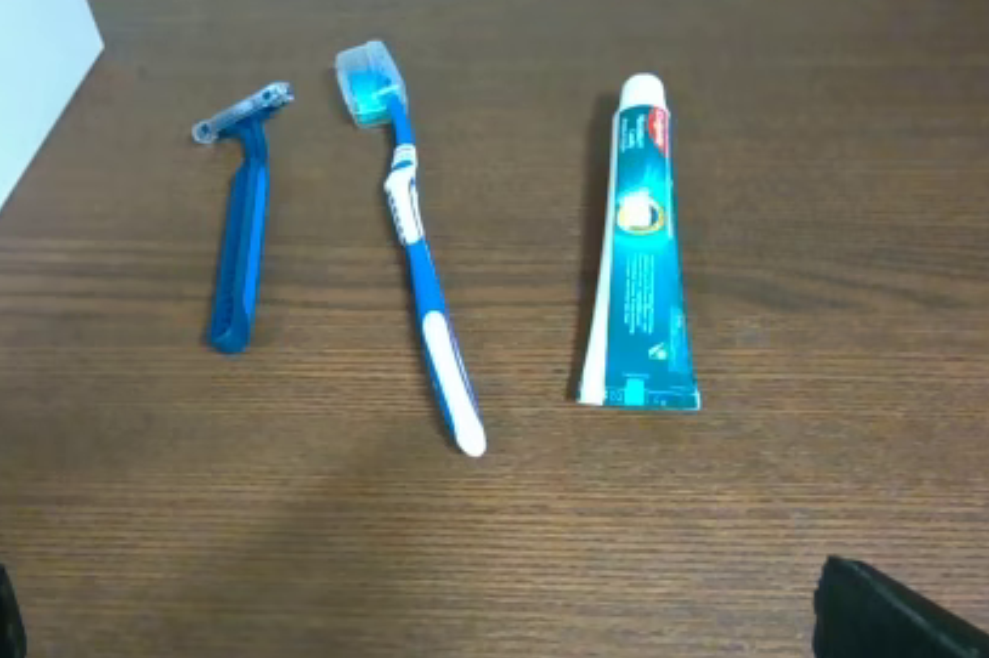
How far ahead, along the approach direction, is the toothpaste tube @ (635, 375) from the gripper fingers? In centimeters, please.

~14.5 centimeters

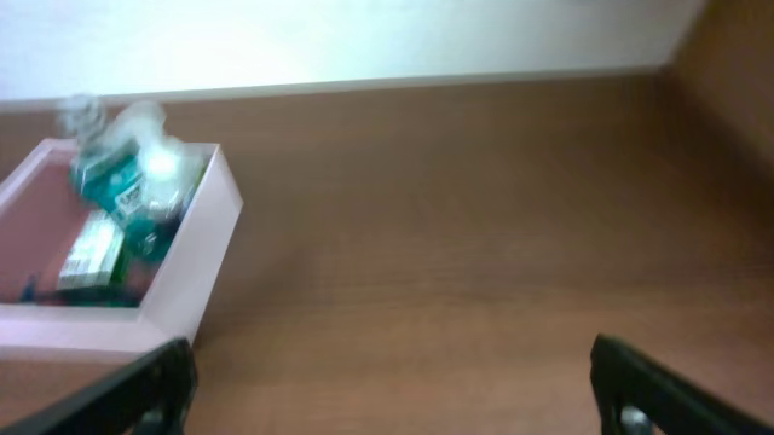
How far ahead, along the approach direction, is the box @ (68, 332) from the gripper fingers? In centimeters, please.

~18.3 centimeters

